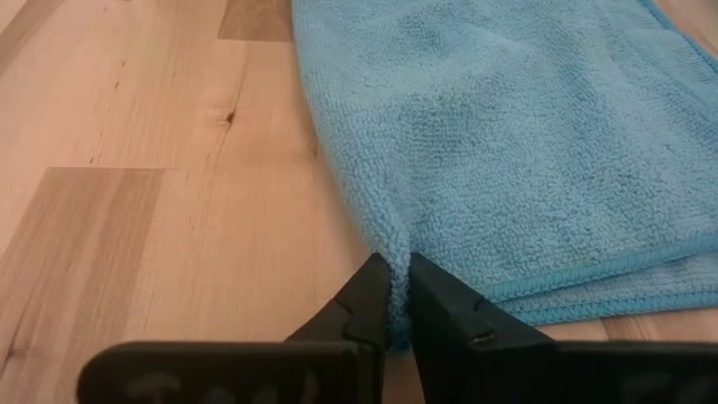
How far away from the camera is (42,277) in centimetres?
9.7

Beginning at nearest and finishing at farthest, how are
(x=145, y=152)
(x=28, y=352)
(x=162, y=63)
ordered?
(x=28, y=352) → (x=145, y=152) → (x=162, y=63)

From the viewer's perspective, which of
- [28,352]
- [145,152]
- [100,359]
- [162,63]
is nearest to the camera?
[100,359]

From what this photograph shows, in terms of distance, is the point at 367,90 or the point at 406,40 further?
the point at 406,40

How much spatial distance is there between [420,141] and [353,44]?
0.060 meters

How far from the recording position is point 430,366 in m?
0.083

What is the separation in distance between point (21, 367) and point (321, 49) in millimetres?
140

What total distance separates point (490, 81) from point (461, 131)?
3.3cm

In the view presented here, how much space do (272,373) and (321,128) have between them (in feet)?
0.342

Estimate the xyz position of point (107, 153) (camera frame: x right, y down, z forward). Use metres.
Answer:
(-0.086, -0.017, 0.122)

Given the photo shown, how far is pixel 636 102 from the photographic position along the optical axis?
0.158 metres

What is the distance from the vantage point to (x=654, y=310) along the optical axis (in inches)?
4.37

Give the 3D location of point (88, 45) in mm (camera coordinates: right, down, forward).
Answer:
(-110, -64, 146)

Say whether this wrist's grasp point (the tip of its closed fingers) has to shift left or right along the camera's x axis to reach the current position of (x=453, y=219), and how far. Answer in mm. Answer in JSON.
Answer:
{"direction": "right", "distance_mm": 19}

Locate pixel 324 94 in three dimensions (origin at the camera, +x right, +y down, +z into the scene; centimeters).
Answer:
(-1.4, -4.2, 13.9)

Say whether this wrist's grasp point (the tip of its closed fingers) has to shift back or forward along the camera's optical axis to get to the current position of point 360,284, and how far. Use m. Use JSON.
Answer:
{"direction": "back", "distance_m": 0.027}

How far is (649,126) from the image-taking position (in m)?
0.151

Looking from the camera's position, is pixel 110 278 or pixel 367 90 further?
pixel 367 90

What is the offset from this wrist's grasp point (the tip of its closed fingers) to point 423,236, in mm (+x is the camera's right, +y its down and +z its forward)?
(9, -8, 5)

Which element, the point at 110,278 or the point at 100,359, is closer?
the point at 100,359

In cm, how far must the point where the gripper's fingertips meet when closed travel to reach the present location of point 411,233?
1.1

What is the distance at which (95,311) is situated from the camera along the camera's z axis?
0.095 metres

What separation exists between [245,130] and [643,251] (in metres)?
0.142

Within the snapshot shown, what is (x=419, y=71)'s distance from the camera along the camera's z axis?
0.503ft

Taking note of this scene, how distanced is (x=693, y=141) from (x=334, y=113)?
14.8cm

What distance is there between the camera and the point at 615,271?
114 millimetres

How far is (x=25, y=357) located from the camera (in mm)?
90
